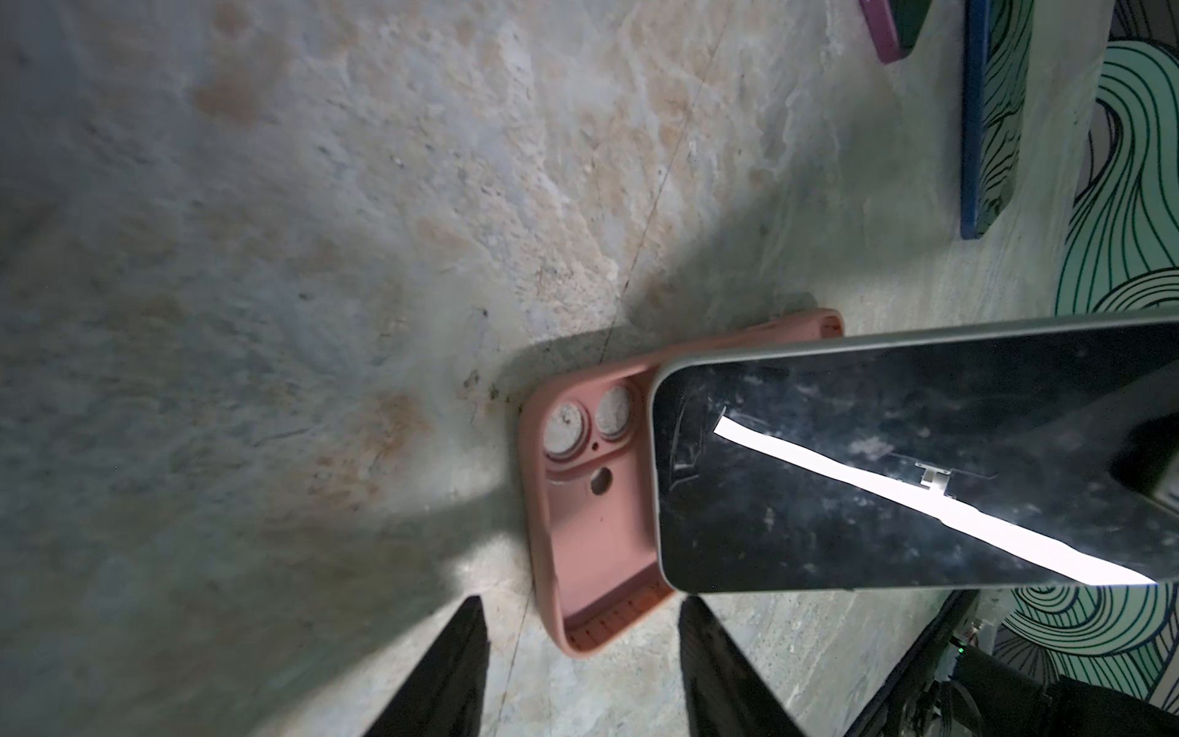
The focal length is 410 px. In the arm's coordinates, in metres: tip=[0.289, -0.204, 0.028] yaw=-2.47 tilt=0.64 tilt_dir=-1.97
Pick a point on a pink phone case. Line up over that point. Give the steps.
Pink phone case: pixel (591, 515)
Spot straight below the gripper: (541, 578)
Offset right in the picture ≈ 0.020 m
Offset up in the picture ≈ 0.009 m
Picture right, in the arm's axes = (cos(yaw), sin(yaw)) = (cos(-2.47), sin(-2.47)) = (-0.783, -0.622)
Picture up, in the arm's axes = (-sin(yaw), cos(yaw)) = (0.622, -0.783)
Move = offset right × picture right + offset up × picture up = 0.020 × (-0.783, -0.622) + 0.009 × (0.622, -0.783) = (-0.010, -0.019) m
Goal = tip + move = (0.289, -0.204) + (-0.010, -0.019) = (0.279, -0.223) m
Length of the move = √((-0.010)² + (-0.019)²) = 0.021 m
Lined up before moving (within 0.02 m)? 0.021 ≥ 0.02, so no
